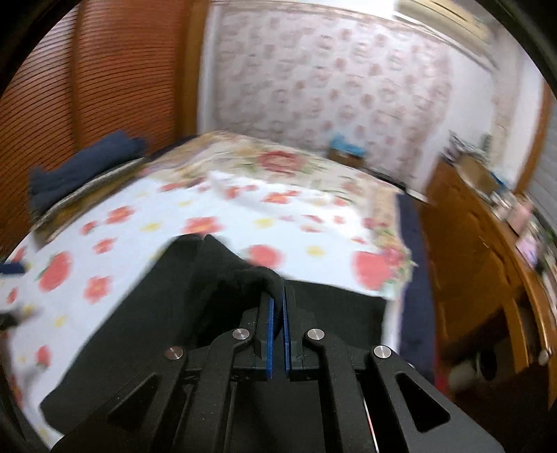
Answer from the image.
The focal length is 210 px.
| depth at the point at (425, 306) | 60 centimetres. |
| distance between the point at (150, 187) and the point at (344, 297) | 40 centimetres. |
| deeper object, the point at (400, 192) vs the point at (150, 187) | The point at (400, 192). |
